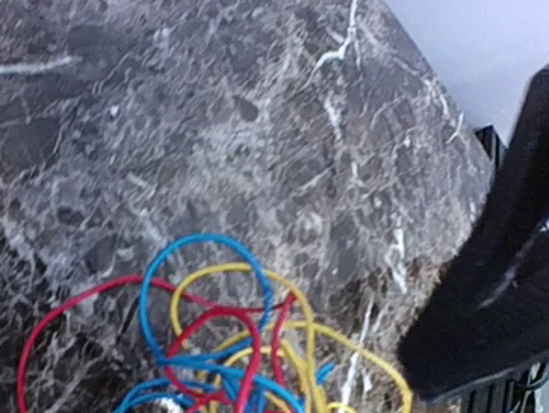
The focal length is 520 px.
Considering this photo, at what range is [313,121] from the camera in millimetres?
301

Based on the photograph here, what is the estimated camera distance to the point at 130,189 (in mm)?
194

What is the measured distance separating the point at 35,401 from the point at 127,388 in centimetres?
3.4

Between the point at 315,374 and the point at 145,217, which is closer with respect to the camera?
the point at 145,217

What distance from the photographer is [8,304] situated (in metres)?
0.144

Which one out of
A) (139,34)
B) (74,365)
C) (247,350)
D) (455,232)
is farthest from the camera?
(455,232)

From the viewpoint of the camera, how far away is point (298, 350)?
0.226 metres

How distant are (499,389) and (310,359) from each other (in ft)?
0.775

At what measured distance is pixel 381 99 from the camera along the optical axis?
38.1 centimetres

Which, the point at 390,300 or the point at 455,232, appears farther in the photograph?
the point at 455,232

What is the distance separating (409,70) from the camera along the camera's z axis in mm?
450

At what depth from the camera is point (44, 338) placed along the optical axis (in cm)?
14.9

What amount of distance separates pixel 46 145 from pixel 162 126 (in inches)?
2.21

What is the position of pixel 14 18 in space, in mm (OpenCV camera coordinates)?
(-101, -77, 179)

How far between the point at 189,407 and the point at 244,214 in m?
0.097

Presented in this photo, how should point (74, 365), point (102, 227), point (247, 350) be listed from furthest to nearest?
point (247, 350)
point (102, 227)
point (74, 365)

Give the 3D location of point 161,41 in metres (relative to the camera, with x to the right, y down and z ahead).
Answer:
(-0.052, -0.079, 0.234)

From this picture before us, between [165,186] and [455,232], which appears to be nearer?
[165,186]

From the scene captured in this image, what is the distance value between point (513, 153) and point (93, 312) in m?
0.136

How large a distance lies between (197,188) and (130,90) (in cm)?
5.1

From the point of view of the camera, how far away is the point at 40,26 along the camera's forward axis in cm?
18.7

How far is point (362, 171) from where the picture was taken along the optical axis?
1.056 ft

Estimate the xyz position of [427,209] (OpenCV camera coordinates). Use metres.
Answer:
(0.113, 0.001, 0.373)
